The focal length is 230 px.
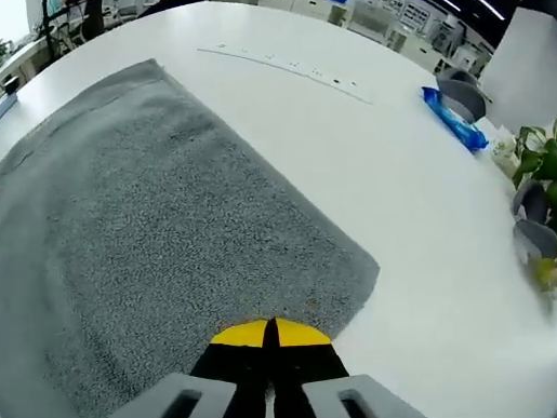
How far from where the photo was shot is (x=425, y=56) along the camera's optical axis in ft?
5.18

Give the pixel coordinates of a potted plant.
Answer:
[556,174]

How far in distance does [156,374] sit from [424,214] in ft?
0.80

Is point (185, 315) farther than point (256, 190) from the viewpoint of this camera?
No

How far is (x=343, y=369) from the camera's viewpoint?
64 mm

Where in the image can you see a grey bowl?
(462, 84)

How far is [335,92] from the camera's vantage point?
0.897 feet

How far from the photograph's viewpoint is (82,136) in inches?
5.60

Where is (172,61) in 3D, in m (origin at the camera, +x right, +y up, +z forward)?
(-0.150, 0.221, 0.258)

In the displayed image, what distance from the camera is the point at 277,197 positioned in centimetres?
14.6

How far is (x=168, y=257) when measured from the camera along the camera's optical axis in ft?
0.38

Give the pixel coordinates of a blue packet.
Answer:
[456, 119]

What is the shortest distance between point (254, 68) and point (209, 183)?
218 millimetres

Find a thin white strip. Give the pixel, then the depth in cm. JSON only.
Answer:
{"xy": [286, 68], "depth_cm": 28.5}

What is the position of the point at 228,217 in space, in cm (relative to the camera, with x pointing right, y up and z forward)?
(-2.9, -0.5, 13.2)

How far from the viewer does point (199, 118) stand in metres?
0.17

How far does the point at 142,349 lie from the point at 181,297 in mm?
38

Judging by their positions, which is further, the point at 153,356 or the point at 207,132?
the point at 207,132

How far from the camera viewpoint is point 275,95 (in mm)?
236

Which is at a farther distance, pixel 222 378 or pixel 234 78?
pixel 234 78

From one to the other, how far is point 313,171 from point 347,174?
0.107 ft

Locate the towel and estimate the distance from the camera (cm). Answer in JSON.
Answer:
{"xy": [145, 216], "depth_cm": 12.3}
